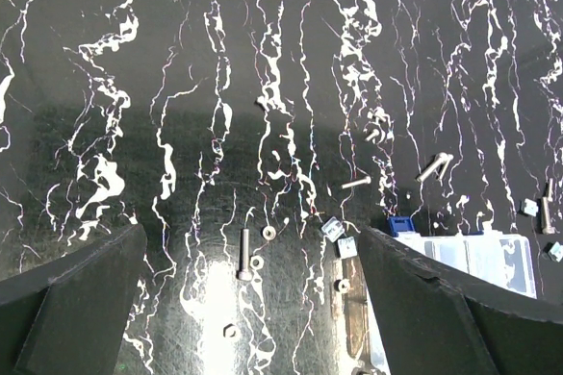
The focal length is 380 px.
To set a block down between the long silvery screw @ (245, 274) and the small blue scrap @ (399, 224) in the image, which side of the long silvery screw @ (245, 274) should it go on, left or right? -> Right
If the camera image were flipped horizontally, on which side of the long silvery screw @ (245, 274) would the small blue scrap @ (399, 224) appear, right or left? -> Left
